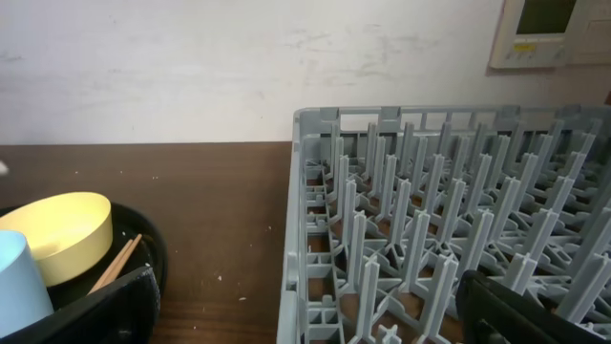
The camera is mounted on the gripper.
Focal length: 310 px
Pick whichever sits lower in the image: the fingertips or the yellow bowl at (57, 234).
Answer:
the fingertips
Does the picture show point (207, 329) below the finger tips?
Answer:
yes
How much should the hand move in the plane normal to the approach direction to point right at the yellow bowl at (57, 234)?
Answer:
left by 29.3 cm / down by 14.9 cm
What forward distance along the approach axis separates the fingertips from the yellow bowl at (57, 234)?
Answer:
22.6 cm
